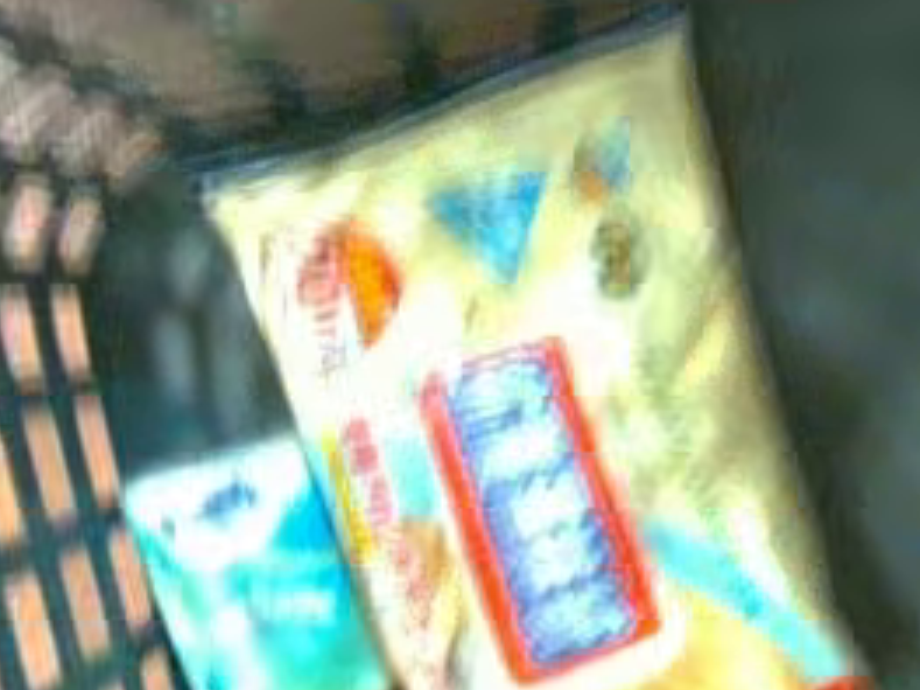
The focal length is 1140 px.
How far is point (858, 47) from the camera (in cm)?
30.0
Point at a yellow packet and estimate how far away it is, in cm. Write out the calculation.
Position in the image: (543, 425)
Opposite edges: (352, 546), (772, 402)
Span in pixels = sqrt((772 - 352)^2 + (546 - 402)^2) = 444 px
Physical span ≈ 11.3 cm
Depth = focal length * physical span / span in pixels = 1140 * 11.3 / 444 = 29.0 cm
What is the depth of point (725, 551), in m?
0.27
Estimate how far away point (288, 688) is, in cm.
29.3
